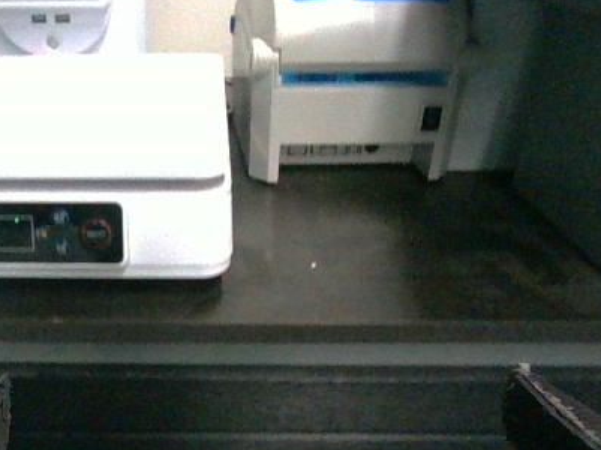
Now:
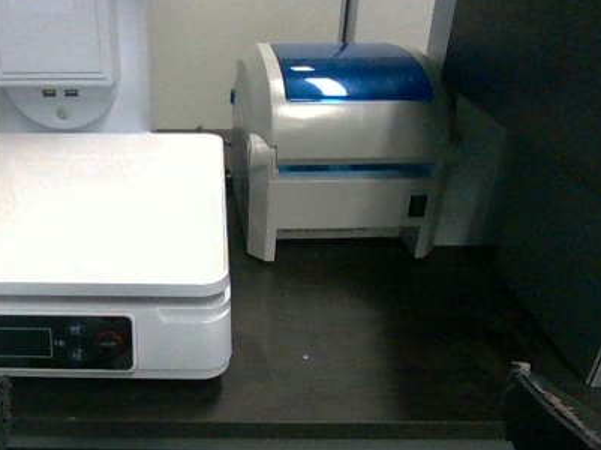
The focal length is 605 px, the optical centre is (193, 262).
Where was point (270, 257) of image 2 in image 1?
[273, 177]
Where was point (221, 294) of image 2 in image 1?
[220, 178]
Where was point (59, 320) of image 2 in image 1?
[41, 207]
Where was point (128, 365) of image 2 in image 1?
[118, 258]
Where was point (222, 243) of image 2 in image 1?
[222, 134]
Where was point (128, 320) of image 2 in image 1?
[117, 207]
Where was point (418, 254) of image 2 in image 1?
[432, 175]
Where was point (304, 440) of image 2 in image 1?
[313, 346]
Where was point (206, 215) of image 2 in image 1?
[204, 113]
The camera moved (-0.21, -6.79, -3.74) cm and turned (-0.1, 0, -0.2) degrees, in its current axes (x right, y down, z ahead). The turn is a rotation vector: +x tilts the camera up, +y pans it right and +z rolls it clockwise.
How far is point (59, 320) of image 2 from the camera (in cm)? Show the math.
Match in image 1: (41, 207)
Lens distortion: small
Without the rotation = (41, 207) rotated by (0.1, 0, 0.2) degrees = (41, 205)
Disparity in y = 205 − 320 = -115 px
Pixels from centre = 205 − 262 = -57 px
Depth = (focal length × move down − pixels from centre × move ahead) ÷ disparity = (605 × (-6.79) − (-57) × (-3.74)) ÷ (-115) = (-4107.95 − 213.18) ÷ (-115) = -4321.13 ÷ (-115) = 37.6 cm
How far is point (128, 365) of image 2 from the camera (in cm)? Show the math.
Match in image 1: (118, 258)
Lens distortion: small
Without the rotation = (118, 258) rotated by (0.1, 0, 0.2) degrees = (118, 257)
Disparity in y = 257 − 365 = -108 px
Pixels from centre = 257 − 262 = -5 px
Depth = (focal length × move down − pixels from centre × move ahead) ÷ disparity = (605 × (-6.79) − (-5) × (-3.74)) ÷ (-108) = (-4107.95 − 18.7) ÷ (-108) = -4126.65 ÷ (-108) = 38.2 cm
